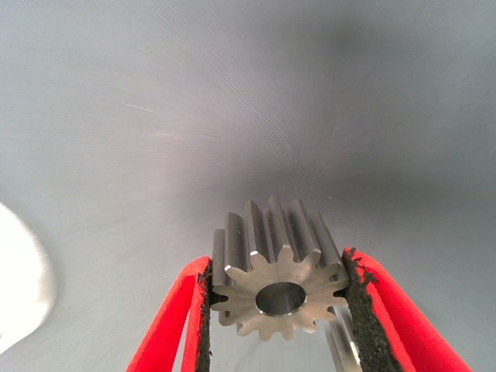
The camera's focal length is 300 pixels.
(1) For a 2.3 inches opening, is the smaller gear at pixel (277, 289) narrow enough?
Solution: Yep.
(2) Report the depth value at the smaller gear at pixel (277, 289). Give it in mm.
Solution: 92
